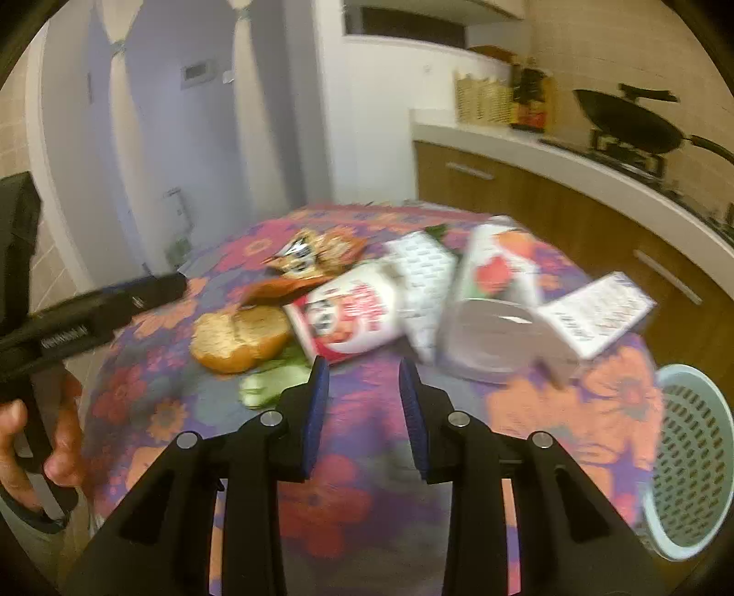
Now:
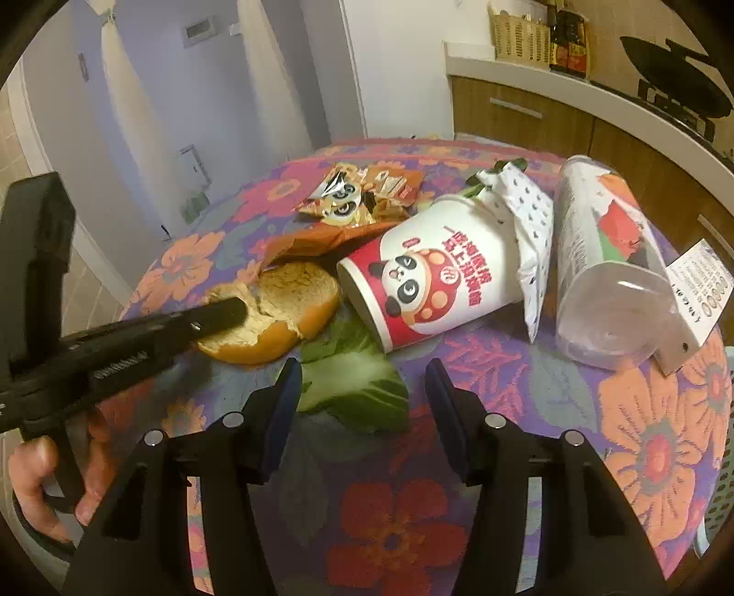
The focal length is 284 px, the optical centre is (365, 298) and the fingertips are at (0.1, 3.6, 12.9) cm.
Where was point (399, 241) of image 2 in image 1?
[324, 290]
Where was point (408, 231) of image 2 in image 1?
[333, 284]
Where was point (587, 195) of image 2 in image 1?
[473, 251]
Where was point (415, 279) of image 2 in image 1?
[328, 313]
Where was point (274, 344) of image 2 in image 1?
[241, 360]
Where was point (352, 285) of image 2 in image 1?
[291, 320]
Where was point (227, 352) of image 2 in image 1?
[209, 360]
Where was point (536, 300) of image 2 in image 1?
[426, 330]
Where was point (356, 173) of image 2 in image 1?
[315, 238]
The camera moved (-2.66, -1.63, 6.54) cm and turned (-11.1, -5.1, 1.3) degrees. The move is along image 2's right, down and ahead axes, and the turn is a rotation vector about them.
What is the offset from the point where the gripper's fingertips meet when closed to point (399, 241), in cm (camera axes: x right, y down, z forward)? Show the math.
Same point in image 1: (324, 290)
Lens distortion: small
Corrected for the turn = (324, 290) rotated by (11.1, 5.1, -1.3) degrees = (348, 235)
Shift in x = 348 - 399 = -51 px
Pixels from centre = 348 - 365 = -17 px
Depth = (focal length * move right - pixels from centre * move ahead) / shift = (284 * (-2.66) - (-17) * 6.54) / (-51) = (-755.44 - (-111.18)) / (-51) = -644.26 / (-51) = 12.6 cm
Right of the camera = (x - centre x) * depth / focal length = (399 - 365) * 12.6 / 284 = 1.5 cm
Down from the camera = (y - centre y) * depth / focal length = (241 - 298) * 12.6 / 284 = -2.5 cm
From the fingertips = (right, down, depth) - fingertips = (1.5, -2.5, 12.6) - (0.1, 3.6, 12.9) = (1.4, -6.1, -0.3) cm
Between the fingers? no
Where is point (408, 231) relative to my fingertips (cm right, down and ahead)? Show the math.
Same point in image 1: (333, 284)
Lens distortion: small
Corrected for the turn = (333, 284) rotated by (11.1, 5.1, -1.3) degrees = (357, 228)
Shift in x = 357 - 408 = -51 px
Pixels from centre = 357 - 365 = -8 px
Depth = (focal length * move right - pixels from centre * move ahead) / shift = (284 * (-2.66) - (-8) * 6.54) / (-51) = (-755.44 - (-52.32)) / (-51) = -703.12 / (-51) = 13.8 cm
Right of the camera = (x - centre x) * depth / focal length = (408 - 365) * 13.8 / 284 = 2.1 cm
Down from the camera = (y - centre y) * depth / focal length = (231 - 298) * 13.8 / 284 = -3.3 cm
From the fingertips = (right, down, depth) - fingertips = (2.1, -3.3, 13.8) - (0.1, 3.6, 12.9) = (2.0, -6.9, 0.9) cm
Between the fingers? no
